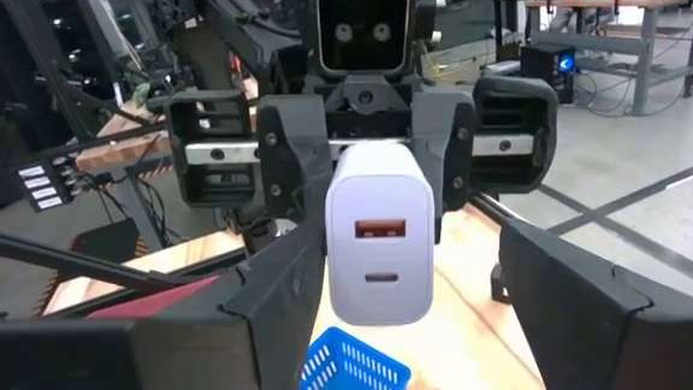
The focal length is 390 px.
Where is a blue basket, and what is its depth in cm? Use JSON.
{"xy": [345, 366], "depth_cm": 43.7}
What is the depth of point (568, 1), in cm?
327.2
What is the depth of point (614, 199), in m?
2.112
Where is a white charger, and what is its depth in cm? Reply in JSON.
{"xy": [380, 211], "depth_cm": 9.4}
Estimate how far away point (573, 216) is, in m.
2.043
